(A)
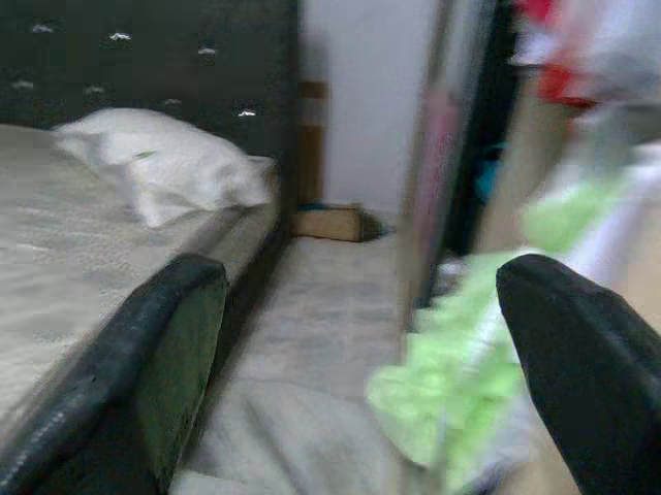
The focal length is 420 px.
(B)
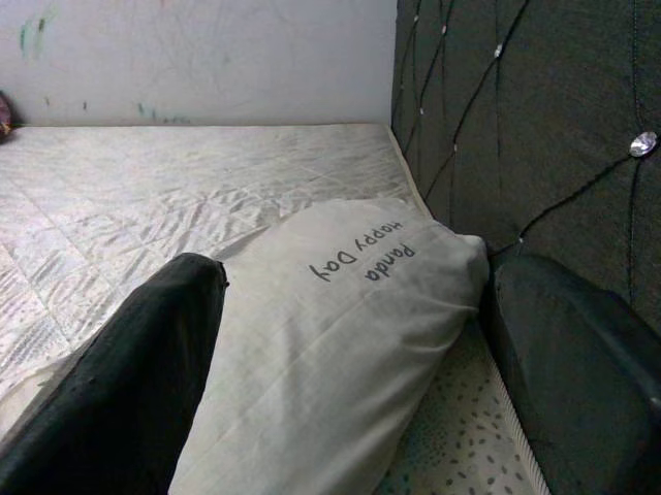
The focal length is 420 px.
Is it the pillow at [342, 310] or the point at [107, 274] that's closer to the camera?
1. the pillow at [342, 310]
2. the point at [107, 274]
1
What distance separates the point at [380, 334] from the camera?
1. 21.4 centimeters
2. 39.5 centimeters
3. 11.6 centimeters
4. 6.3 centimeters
2
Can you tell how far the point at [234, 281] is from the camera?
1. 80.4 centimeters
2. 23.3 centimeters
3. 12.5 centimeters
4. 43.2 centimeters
4
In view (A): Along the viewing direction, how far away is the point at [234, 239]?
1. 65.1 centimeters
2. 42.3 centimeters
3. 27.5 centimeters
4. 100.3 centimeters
4
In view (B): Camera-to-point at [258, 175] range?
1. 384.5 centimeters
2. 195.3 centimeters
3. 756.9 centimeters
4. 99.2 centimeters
4
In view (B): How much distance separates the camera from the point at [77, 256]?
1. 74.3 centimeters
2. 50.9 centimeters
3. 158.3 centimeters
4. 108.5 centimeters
1
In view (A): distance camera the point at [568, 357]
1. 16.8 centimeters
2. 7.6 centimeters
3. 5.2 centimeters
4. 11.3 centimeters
2
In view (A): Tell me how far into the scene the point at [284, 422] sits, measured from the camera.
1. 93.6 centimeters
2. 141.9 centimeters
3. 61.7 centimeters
1
